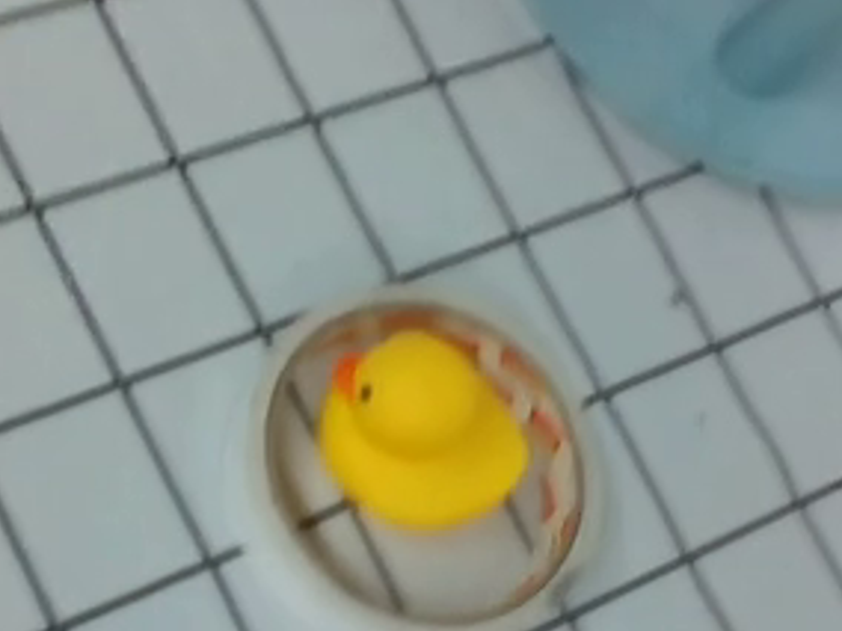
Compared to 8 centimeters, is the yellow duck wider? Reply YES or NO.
NO
